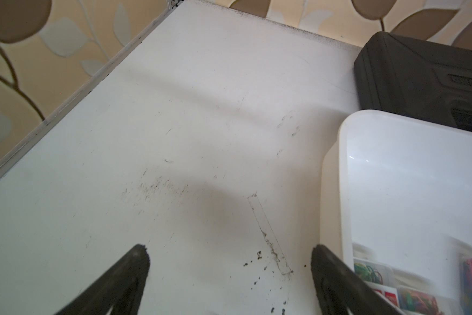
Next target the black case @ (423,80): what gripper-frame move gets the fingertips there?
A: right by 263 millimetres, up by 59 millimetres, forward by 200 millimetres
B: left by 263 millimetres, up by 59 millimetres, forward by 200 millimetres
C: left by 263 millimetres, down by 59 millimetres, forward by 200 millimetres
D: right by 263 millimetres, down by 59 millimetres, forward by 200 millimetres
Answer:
A
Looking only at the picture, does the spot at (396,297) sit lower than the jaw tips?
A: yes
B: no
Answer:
A
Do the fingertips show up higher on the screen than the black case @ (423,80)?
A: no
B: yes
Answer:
A
